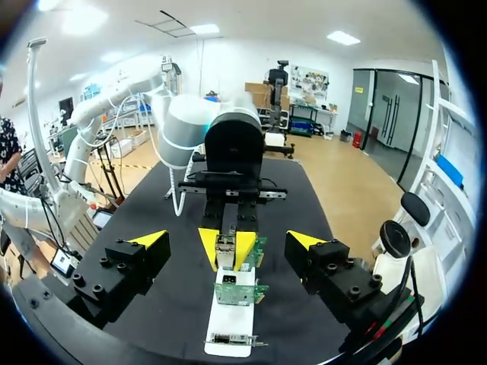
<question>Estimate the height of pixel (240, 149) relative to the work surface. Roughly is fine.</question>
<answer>It's 26 cm up.</answer>
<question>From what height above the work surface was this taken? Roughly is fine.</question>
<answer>It's 34 cm up.</answer>
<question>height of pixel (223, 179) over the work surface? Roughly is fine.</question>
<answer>Its height is 23 cm.</answer>
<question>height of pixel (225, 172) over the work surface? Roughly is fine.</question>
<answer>Its height is 23 cm.</answer>
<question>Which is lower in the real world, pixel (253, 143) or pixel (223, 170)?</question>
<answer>It's pixel (223, 170).</answer>
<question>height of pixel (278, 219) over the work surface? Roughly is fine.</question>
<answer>Its height is 0 cm.</answer>
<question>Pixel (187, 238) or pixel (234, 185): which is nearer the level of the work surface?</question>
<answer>It's pixel (187, 238).</answer>
